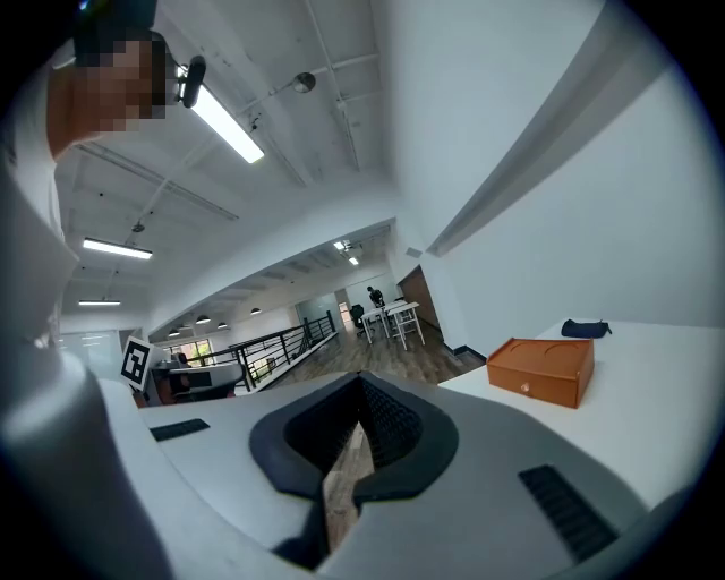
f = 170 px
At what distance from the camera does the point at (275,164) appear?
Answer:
Around 2.10 m.
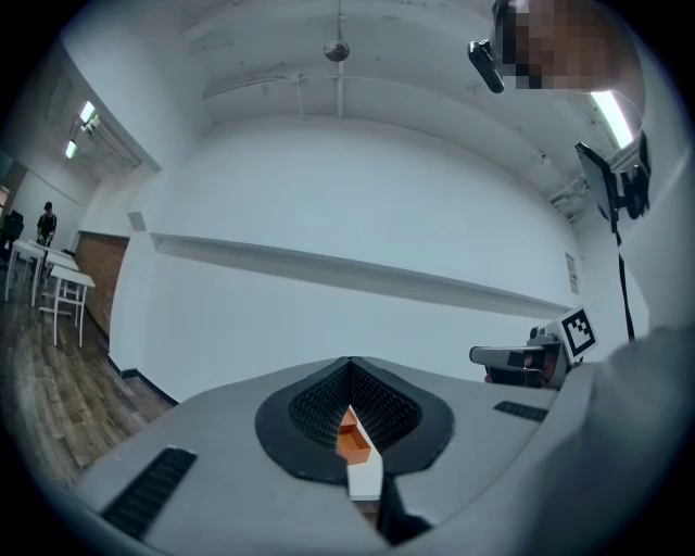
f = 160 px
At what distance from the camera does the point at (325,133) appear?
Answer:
Around 1.26 m.
